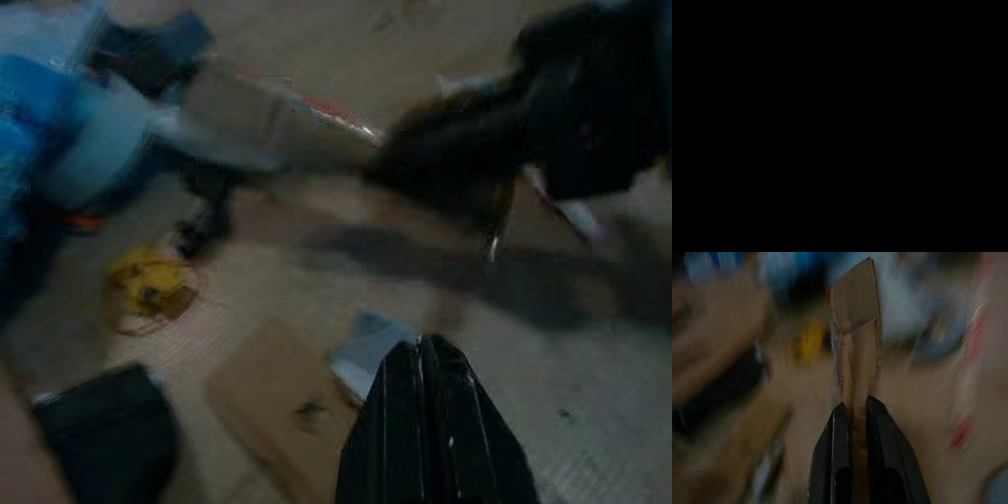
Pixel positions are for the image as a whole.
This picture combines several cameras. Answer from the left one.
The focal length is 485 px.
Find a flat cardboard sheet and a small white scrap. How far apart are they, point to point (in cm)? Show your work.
Flat cardboard sheet: at (286, 428), depth ~ 18.1 cm
Small white scrap: at (369, 347), depth ~ 19.2 cm
Difference in the image plane ~ 4.2 cm
Depth difference = 19.2 - 18.1 = 1.1 cm
Distance = sqrt(difference in the image plane**2 + depth difference**2) = sqrt(4.2**2 + 1.1**2) = 4.3 cm
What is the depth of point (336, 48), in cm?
35.5
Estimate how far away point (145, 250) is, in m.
0.246
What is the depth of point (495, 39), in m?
0.344
